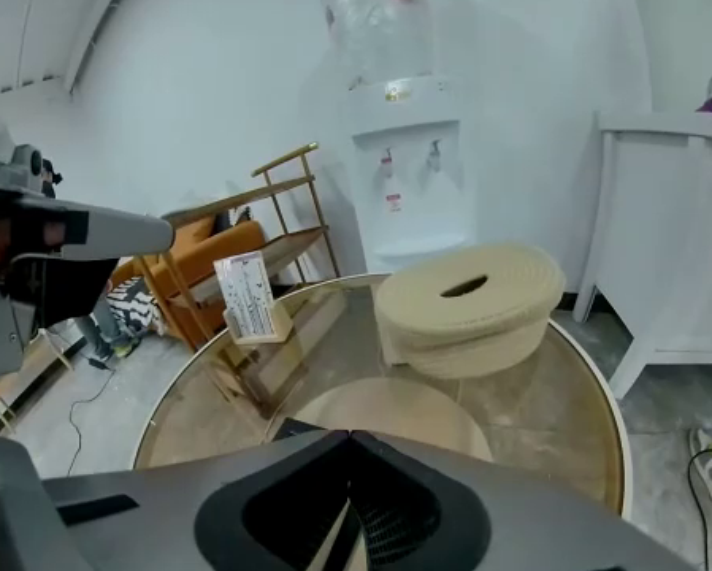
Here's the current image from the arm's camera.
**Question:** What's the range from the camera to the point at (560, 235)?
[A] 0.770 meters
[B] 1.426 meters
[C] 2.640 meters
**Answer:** [A] 0.770 meters

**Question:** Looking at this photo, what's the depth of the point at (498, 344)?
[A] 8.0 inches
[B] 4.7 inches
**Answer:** [A] 8.0 inches

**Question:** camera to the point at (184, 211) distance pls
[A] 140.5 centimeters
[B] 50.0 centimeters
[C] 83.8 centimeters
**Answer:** [B] 50.0 centimeters

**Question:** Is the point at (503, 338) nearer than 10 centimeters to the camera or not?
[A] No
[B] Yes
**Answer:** [A] No

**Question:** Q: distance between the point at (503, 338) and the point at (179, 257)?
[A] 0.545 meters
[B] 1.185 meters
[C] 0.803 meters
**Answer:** [B] 1.185 meters

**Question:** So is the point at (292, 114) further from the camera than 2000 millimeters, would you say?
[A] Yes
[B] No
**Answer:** [B] No

